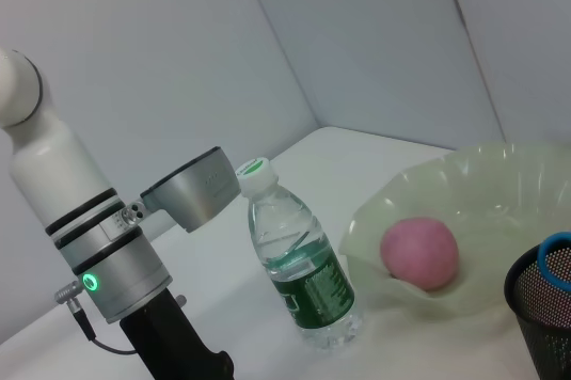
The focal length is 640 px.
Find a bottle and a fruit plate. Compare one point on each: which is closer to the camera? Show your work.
Bottle: at (295, 251), depth ≈ 52.8 cm
Fruit plate: at (501, 195), depth ≈ 60.9 cm
Compare the depths: 52.8 < 60.9
Answer: bottle
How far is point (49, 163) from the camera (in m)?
0.447
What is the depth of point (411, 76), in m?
0.749
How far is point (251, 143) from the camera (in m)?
1.001
